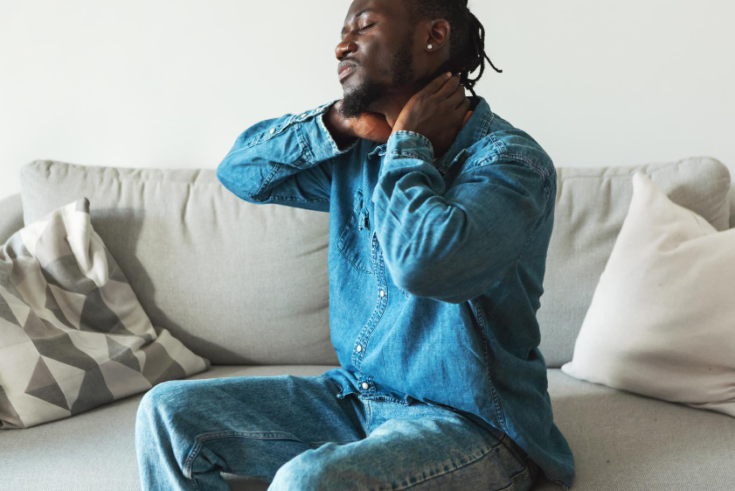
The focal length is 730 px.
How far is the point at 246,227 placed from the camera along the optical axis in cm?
184

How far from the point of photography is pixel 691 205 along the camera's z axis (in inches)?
66.6

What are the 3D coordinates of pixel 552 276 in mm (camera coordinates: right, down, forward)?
(442, 73, 1726)

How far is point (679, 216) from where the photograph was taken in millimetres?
1595

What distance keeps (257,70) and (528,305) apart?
1241 millimetres

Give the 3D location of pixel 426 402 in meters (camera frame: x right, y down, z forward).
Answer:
(0.10, 0.26, 1.20)

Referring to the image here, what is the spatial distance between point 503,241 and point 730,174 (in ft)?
3.63

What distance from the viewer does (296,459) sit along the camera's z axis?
3.29 feet

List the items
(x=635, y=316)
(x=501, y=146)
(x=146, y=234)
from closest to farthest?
(x=501, y=146) < (x=635, y=316) < (x=146, y=234)

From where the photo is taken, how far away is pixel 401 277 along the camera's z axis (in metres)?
1.01

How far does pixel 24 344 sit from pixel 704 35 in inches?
71.1

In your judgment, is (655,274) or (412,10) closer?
(412,10)

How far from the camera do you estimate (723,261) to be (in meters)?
1.48

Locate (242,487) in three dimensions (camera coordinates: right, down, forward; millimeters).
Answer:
(-210, 407, 1225)

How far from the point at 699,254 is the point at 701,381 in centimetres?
26

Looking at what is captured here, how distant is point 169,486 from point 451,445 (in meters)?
0.44

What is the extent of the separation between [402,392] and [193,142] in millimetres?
1248

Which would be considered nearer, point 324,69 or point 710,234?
point 710,234

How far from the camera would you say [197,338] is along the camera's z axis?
184 cm

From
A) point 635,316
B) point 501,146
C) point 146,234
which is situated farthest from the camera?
point 146,234

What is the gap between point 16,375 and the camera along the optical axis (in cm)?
153

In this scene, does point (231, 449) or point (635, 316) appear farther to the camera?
point (635, 316)

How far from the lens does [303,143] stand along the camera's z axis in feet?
4.43
